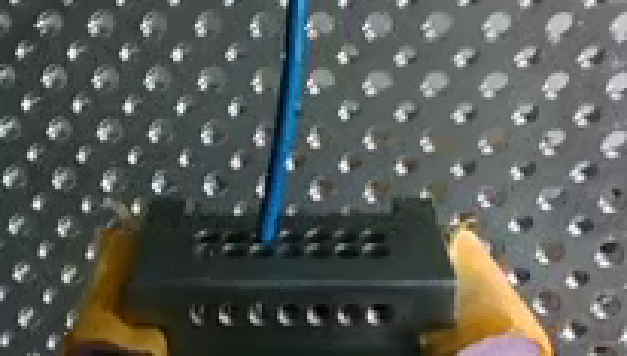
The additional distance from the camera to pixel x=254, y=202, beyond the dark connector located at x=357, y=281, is 22 cm.
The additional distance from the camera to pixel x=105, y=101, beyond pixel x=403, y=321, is 22 cm.
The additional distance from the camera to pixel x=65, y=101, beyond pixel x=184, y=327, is 22 cm.
